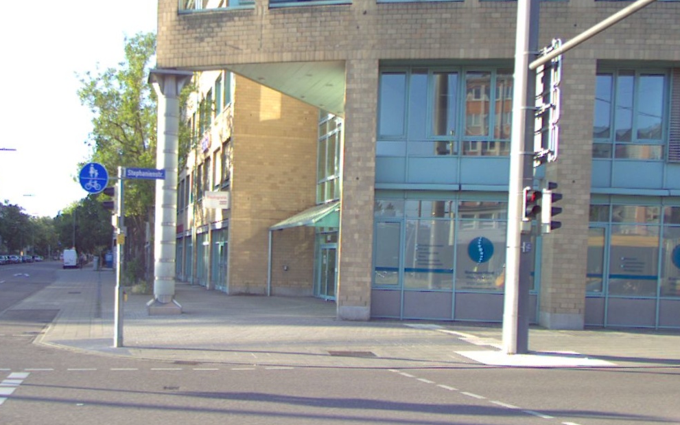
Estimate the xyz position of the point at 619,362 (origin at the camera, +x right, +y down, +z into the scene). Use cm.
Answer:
(512, 273, 1369)

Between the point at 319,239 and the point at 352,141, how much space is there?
1206 centimetres

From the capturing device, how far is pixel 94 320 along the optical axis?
1666 cm

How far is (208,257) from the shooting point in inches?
1467

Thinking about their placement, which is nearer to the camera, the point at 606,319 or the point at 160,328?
the point at 160,328

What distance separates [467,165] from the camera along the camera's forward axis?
19724mm

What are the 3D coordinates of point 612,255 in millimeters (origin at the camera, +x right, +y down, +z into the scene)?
(7167, 1169, 20027)

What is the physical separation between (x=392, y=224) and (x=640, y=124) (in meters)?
6.94

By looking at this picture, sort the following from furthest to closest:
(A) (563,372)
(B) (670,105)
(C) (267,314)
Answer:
(B) (670,105), (C) (267,314), (A) (563,372)

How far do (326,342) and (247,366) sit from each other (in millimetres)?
3252

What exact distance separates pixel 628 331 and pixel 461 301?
398 centimetres

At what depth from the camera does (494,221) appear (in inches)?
777

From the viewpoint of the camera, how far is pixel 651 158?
20.3 meters

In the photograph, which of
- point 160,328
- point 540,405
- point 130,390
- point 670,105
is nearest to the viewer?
point 130,390

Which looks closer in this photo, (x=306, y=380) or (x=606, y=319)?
(x=306, y=380)

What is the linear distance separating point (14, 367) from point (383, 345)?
24.6ft

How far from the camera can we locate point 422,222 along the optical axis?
19.6 metres

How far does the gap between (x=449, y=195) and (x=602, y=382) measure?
30.6 feet

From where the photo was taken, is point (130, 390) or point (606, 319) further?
point (606, 319)

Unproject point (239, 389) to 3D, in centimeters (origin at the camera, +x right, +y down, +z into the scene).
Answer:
(-125, 214, 834)

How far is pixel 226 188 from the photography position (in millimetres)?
29555

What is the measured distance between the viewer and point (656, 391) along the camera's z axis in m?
10.2

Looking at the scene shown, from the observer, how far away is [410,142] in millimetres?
23588
